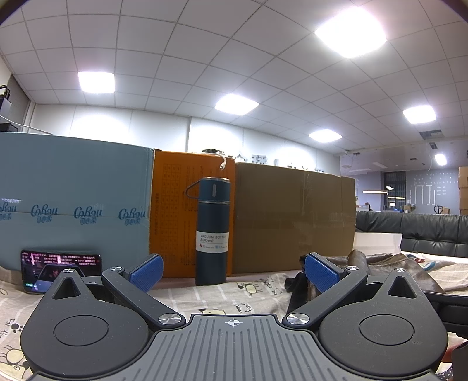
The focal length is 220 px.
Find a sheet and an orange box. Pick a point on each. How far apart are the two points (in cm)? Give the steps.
Sheet: at (222, 296), depth ≈ 34.3 cm
Orange box: at (175, 211), depth ≈ 44.3 cm
Difference in the image plane ≈ 17.2 cm
Depth difference = 44.3 − 34.3 = 10.0 cm
Distance = √(difference in the image plane² + depth difference²) = √(17.2² + 10.0²) = 19.9 cm
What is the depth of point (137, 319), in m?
0.06
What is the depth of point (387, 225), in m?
1.30
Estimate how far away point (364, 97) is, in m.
2.60
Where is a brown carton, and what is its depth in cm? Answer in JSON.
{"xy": [292, 219], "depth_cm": 53.9}
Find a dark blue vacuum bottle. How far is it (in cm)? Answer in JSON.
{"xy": [212, 231], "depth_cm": 40.0}
